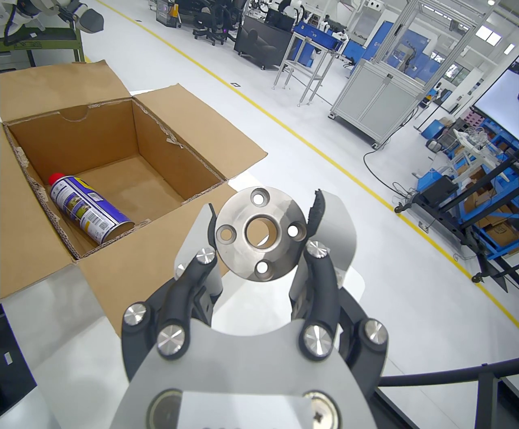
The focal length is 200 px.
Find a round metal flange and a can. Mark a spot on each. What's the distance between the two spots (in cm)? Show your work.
Round metal flange: at (267, 259), depth ≈ 10.6 cm
Can: at (94, 215), depth ≈ 32.0 cm
Difference across the image ≈ 27.5 cm
Depth difference = 32.0 - 10.6 = 21.4 cm
Distance = sqrt(difference across the image^2 + depth difference^2) = sqrt(27.5^2 + 21.4^2) = 34.8 cm
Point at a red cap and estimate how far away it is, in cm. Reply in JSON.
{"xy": [54, 176], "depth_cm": 36.3}
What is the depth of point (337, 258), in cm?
8.8
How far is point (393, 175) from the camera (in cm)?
249.3
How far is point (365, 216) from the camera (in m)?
1.743
